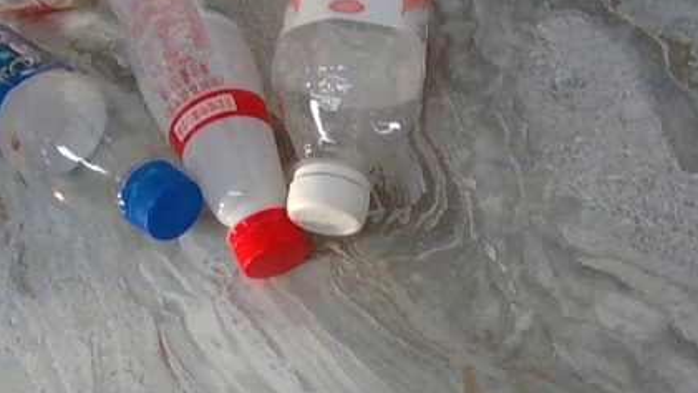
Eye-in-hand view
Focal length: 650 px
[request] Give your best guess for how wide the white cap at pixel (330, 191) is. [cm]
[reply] Around 3.1 centimetres across.
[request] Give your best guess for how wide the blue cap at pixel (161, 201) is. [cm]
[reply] Around 3.4 centimetres across.
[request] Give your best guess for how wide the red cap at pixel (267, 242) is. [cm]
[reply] Around 2.7 centimetres across.
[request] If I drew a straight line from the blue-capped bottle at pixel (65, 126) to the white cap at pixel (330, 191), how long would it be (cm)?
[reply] Close to 12.7 centimetres.
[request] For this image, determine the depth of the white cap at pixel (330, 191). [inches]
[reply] It's 9.7 inches away.
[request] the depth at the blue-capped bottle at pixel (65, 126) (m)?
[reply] Approximately 0.282 metres.
